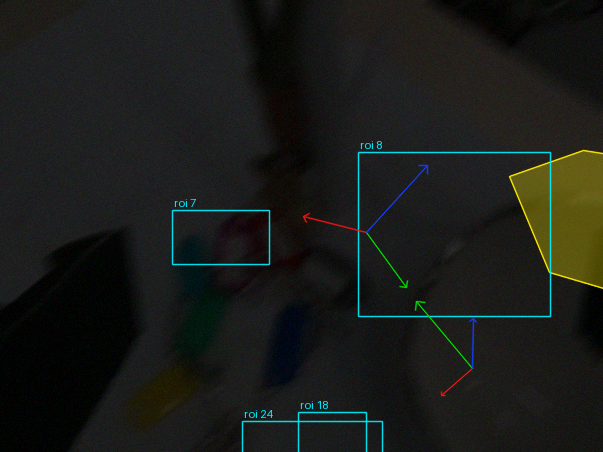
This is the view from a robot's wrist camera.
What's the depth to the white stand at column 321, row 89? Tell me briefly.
Maybe 18.0 centimetres.
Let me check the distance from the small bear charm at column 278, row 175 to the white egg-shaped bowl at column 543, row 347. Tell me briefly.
Looks like 16.1 centimetres.
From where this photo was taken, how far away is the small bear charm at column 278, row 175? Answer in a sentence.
The camera is 22.2 centimetres from the small bear charm at column 278, row 175.
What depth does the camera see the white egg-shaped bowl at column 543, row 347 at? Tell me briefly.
23.8 centimetres or so.
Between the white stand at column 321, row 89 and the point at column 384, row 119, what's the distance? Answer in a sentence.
My estimate is 15.0 centimetres.
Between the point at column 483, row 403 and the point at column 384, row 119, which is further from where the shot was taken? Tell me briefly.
The point at column 384, row 119, by depth.
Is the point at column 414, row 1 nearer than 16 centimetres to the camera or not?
no
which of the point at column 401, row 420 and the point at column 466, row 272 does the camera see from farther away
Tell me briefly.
Looks like the point at column 401, row 420.
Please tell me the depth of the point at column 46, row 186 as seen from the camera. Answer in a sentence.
That's 33.1 centimetres.
